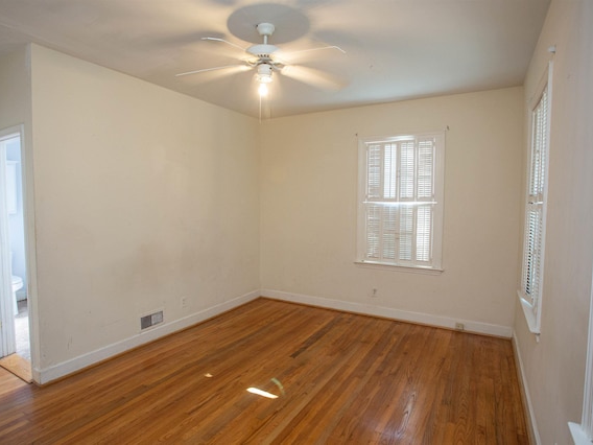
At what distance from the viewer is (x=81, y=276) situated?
299 centimetres

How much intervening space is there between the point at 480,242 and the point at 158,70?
3.80 meters

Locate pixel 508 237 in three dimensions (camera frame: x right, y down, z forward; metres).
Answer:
(2.28, 0.16, 3.73)

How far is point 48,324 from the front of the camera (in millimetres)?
2773

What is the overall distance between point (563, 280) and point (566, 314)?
0.17 metres

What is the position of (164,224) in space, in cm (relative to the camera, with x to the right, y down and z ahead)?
(-145, 2, 374)

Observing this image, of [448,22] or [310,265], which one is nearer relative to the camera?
[448,22]

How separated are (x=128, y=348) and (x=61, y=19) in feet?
9.36

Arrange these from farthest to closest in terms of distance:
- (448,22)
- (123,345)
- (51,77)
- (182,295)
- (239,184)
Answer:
(239,184) > (182,295) > (123,345) > (51,77) > (448,22)

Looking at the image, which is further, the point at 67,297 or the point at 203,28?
the point at 67,297

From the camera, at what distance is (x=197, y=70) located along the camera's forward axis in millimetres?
3180

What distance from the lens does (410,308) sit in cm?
428

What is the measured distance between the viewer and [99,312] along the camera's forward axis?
314 cm

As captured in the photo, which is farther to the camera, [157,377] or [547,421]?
[157,377]

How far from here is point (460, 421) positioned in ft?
7.81

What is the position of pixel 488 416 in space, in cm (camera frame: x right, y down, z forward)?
(135, 136, 243)

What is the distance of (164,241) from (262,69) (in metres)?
2.14

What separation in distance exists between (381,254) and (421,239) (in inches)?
20.8

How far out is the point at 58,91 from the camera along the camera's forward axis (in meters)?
2.80

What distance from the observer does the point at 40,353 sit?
2726 mm

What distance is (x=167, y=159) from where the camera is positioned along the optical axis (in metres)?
3.75

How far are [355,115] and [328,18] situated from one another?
91.5 inches

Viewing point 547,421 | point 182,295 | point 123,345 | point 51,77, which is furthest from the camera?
point 182,295
